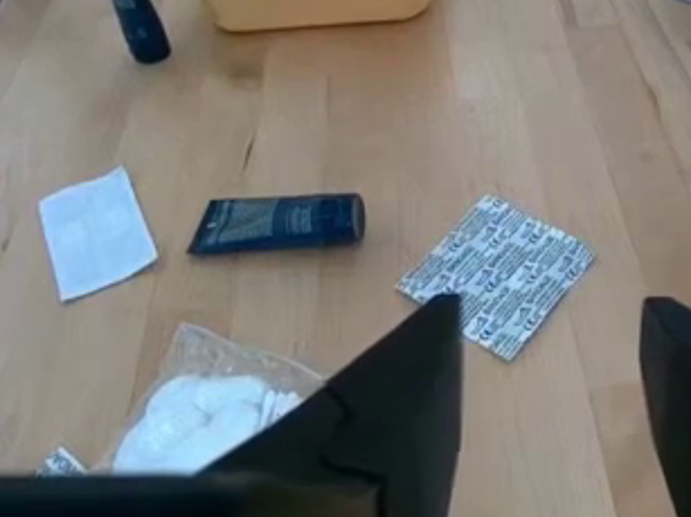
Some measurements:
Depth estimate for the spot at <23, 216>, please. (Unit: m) roughly 0.501 metres
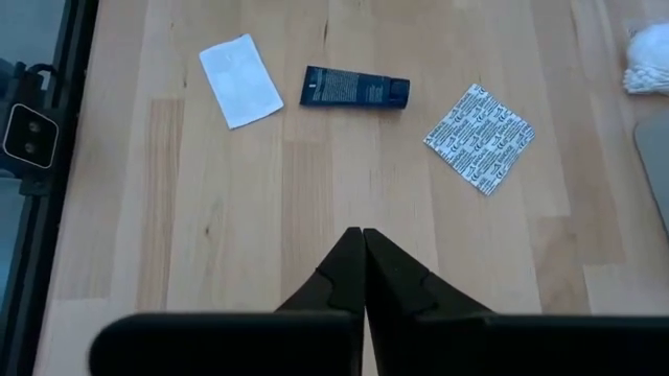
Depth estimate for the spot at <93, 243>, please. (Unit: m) roughly 0.287 metres
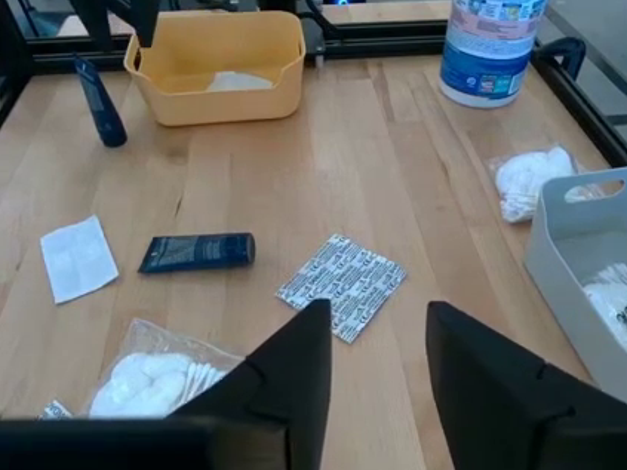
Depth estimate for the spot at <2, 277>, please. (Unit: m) roughly 0.445 metres
